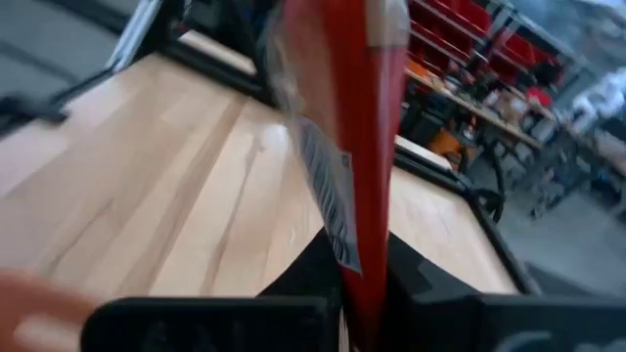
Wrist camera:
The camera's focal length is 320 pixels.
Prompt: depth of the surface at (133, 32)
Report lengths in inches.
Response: It's roughly 18.9 in from the lens.

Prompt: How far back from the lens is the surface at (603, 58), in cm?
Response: Estimated at 382.1 cm.

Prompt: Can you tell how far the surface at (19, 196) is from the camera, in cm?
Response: The surface at (19, 196) sits about 26.6 cm away.

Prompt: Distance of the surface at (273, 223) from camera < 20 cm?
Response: no

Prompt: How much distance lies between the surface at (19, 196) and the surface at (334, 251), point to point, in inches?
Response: I get 12.5 in.

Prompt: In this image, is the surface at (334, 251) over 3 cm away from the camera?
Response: yes

